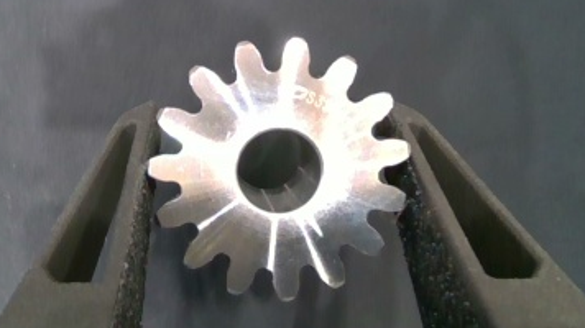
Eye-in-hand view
<question>Does the gap between the lens and the spot at x=393, y=309 exceed 0.13 metres? Answer yes or no.</question>
<answer>yes</answer>
<question>Which has the lower depth value, the spot at x=303, y=99 or the spot at x=554, y=245?</question>
<answer>the spot at x=303, y=99</answer>
<question>What's the distance from my viewpoint to the spot at x=73, y=100?</question>
<answer>roughly 0.140 metres</answer>
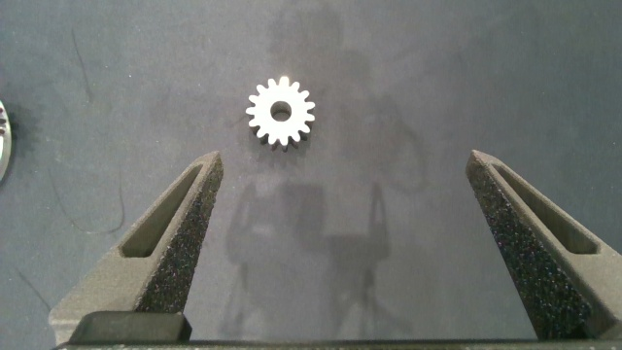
<question>Does the gap between the lens and the spot at x=265, y=158 exceed 0.2 metres? Answer yes or no.</question>
<answer>yes</answer>
<question>Which has the lower depth value, the spot at x=604, y=86 or the larger gear at x=281, y=110?</question>
<answer>the larger gear at x=281, y=110</answer>
<question>What's the distance from my viewpoint to the spot at x=531, y=317?</question>
<answer>roughly 0.086 metres</answer>
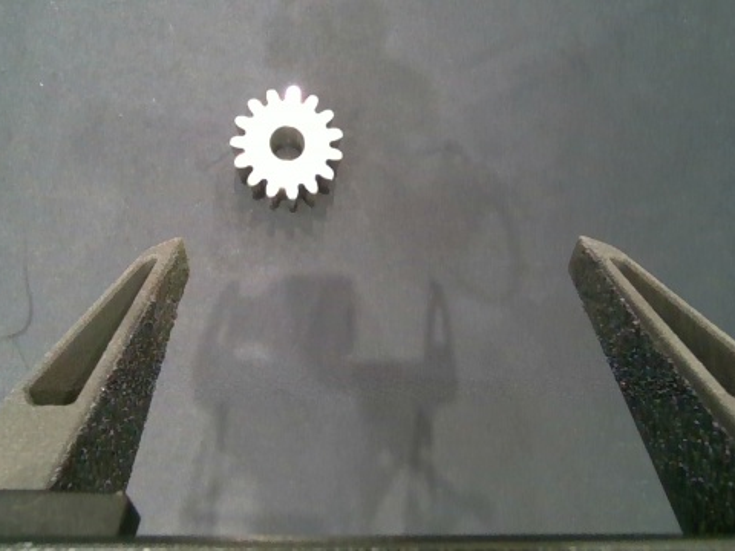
<question>Does the gap between the lens and the larger gear at x=287, y=144 exceed 0.3 metres? Answer yes or no.</question>
<answer>no</answer>
<question>What's the distance from my viewpoint to the spot at x=490, y=253?</question>
<answer>roughly 0.267 metres</answer>
